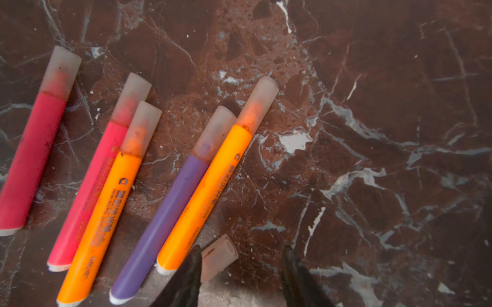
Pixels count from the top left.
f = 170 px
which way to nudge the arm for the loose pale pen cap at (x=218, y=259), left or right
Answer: left
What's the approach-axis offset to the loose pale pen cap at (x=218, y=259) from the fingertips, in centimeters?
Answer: 1.2 cm
